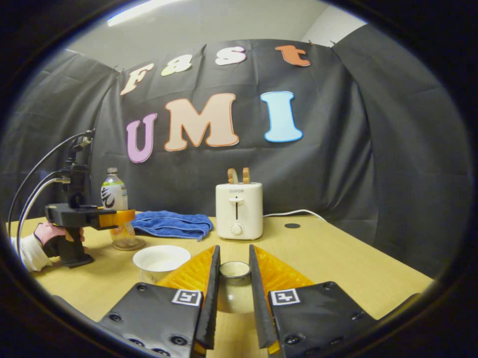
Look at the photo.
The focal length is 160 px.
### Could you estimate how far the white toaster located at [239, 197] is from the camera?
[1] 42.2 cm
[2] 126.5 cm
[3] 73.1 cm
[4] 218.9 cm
1

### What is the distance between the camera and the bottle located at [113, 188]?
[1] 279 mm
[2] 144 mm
1

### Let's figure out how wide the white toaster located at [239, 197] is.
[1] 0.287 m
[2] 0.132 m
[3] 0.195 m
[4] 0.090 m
2

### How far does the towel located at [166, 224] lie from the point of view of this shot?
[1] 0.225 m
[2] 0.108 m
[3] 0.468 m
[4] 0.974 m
3

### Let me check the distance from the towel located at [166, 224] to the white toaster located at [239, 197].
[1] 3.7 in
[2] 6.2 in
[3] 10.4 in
3

